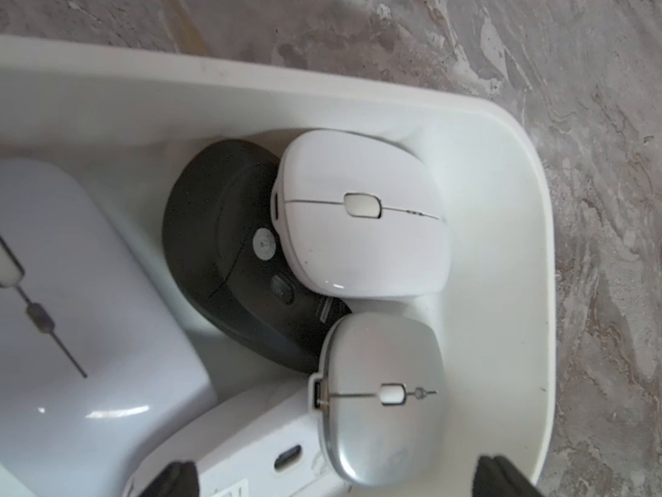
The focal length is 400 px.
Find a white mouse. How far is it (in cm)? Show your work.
Position in the image: (356, 203)
Endpoints: (361, 135), (361, 297)
Size in pixels = 297 - 135 = 162 px
Real size: about 5.4 cm
Distance from the camera = focal length * real size / size in pixels = 400 * 5.4 / 162 = 13.3 cm
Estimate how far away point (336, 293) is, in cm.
13.3
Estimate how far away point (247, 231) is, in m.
0.127
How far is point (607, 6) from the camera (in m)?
0.319
